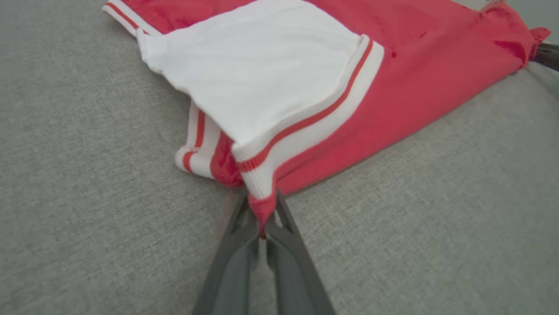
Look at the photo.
Give me the direct distance from pixel (x=440, y=231) to pixel (x=15, y=75). [cm] Roughly is fine.
Roughly 23 centimetres.
Pixel (x=122, y=292) and pixel (x=15, y=75): which of them is farther from the lens?
Pixel (x=15, y=75), I'd say.
Please tell me the depth of pixel (x=533, y=8) as seen from the camera. [cm] Roughly is fine.
I'd say 90 centimetres.
Give me the range from the camera to pixel (x=76, y=249). [cm] Roughly is fine.
Its depth is about 8 centimetres.
At what distance from the camera does pixel (x=440, y=231) appear? [cm] Roughly is fine.
About 13 centimetres.
Give me the range from the camera to pixel (x=125, y=71). [cm] Roughly is fine.
Depth: 14 centimetres.
